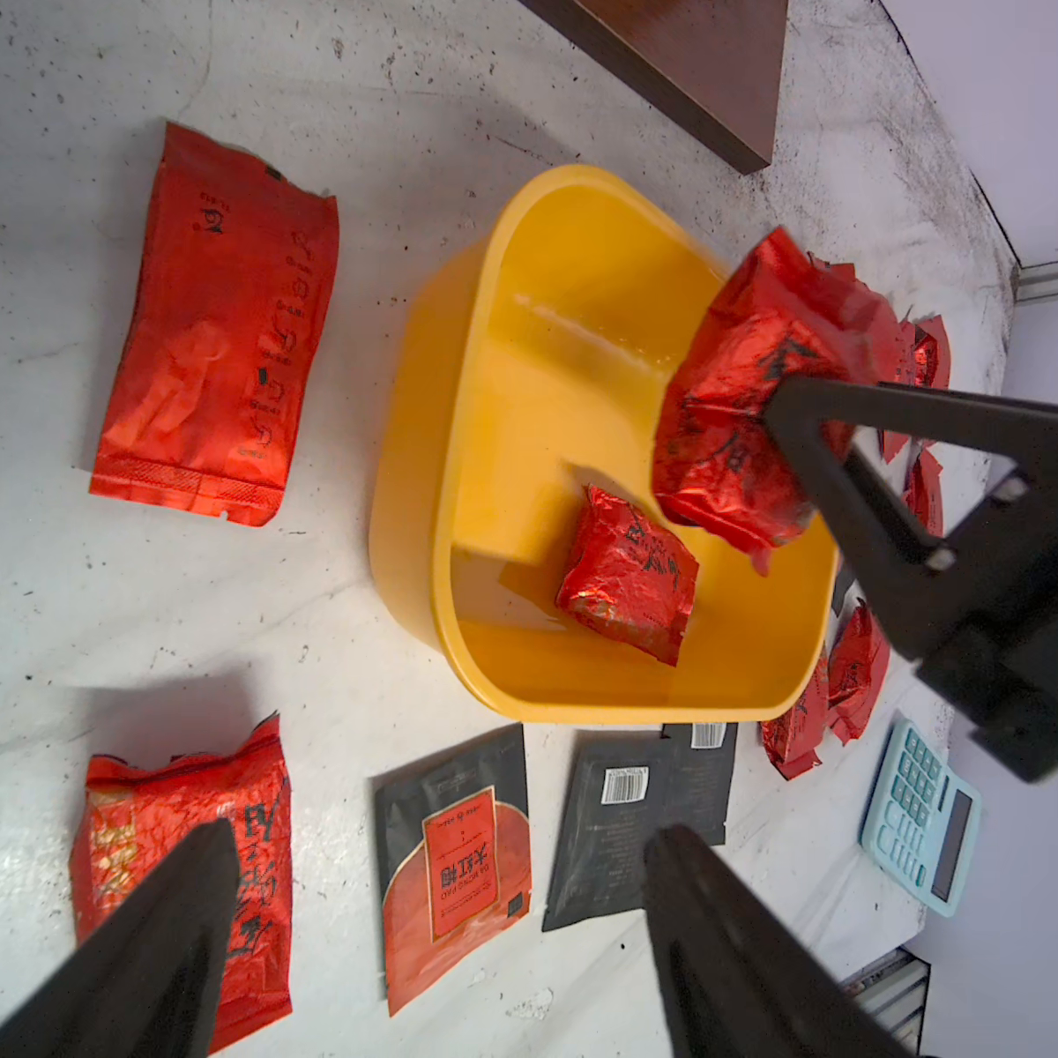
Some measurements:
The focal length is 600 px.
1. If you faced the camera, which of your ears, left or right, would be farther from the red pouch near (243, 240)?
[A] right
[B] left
[B] left
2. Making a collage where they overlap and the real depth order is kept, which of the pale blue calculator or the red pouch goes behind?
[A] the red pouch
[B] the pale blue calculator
[B] the pale blue calculator
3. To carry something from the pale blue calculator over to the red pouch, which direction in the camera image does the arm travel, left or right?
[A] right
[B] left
[B] left
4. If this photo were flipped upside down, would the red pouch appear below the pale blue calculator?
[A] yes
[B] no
[A] yes
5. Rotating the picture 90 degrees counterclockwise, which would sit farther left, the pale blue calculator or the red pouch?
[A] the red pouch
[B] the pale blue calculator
[A] the red pouch
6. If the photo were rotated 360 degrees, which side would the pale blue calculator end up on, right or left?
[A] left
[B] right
[B] right
